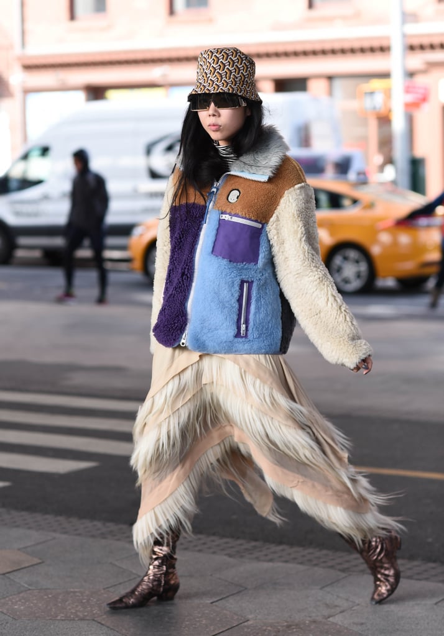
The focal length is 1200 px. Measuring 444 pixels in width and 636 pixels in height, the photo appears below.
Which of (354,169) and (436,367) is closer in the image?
(436,367)

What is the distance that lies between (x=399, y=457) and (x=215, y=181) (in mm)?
2994

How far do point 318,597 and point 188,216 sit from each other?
1.39 metres

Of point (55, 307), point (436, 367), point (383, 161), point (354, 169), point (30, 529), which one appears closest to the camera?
point (30, 529)

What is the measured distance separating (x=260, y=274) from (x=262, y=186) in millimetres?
287

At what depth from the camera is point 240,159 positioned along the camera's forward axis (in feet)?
13.0

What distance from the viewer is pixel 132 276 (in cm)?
1831

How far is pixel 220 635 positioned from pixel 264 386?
803 mm

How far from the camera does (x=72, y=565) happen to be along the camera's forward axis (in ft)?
14.9

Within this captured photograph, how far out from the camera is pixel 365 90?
23.5 meters

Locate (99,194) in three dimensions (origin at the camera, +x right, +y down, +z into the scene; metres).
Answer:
(-1.45, -1.46, 14.14)

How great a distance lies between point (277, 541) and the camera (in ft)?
16.4

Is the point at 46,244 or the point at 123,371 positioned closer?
the point at 123,371

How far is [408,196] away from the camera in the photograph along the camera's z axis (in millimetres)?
16188

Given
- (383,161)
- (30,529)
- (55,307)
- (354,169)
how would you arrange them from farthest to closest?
(383,161) > (354,169) > (55,307) > (30,529)

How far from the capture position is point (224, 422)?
404 centimetres

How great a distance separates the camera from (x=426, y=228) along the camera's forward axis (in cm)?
1498

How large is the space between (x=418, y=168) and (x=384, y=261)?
763cm

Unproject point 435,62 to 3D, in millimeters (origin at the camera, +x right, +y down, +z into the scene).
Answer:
(4589, -5498, 25766)

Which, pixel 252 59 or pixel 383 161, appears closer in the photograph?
pixel 252 59

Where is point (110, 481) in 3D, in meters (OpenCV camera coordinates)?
(-0.56, 0.83, 6.04)

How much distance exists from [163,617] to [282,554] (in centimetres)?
94

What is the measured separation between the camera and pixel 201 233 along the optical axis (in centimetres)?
396
